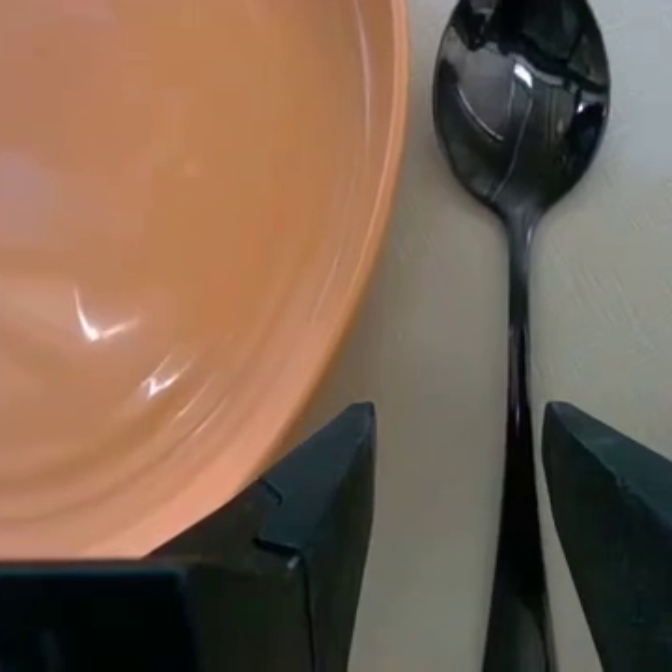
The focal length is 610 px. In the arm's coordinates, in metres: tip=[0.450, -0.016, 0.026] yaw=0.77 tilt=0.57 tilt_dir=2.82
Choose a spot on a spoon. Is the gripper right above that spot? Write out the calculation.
Spoon: pixel (519, 112)
Where the gripper would land: (498, 431)
Offset right in the image: about 0.007 m
Offset up in the image: about 0.069 m
Image right, in the arm's axes = (cos(yaw), sin(yaw)) = (cos(0.77), sin(0.77)) = (0.718, 0.696)
Image up, in the arm's axes = (-sin(yaw), cos(yaw)) = (-0.696, 0.718)
Move = offset right * image right + offset up * image up = 0.007 * (0.718, 0.696) + 0.069 * (-0.696, 0.718) = (-0.043, 0.054) m
Target = tip + move = (0.450, -0.016) + (-0.043, 0.054) = (0.407, 0.038) m
Length of the move = sqrt((-0.043)^2 + 0.054^2) = 0.069 m
Lined up (within 0.02 m)? 0.069 >= 0.02, so no
